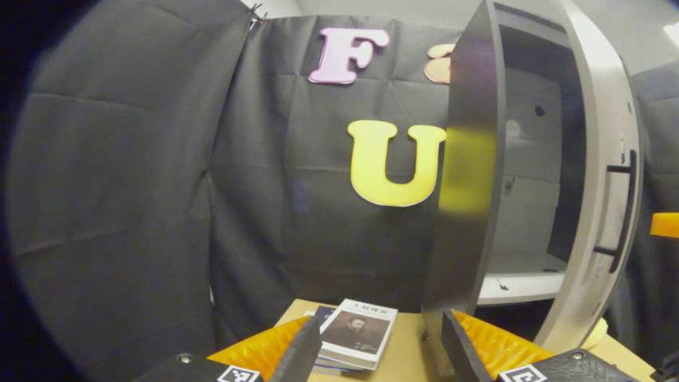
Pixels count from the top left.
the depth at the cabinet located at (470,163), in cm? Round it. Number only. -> 43
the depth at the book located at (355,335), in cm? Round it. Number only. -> 52
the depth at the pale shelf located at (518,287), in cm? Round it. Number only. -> 37
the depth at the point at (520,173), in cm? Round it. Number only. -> 57
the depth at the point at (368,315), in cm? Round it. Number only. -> 63
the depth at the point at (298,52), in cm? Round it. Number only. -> 89
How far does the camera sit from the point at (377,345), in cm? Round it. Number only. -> 48
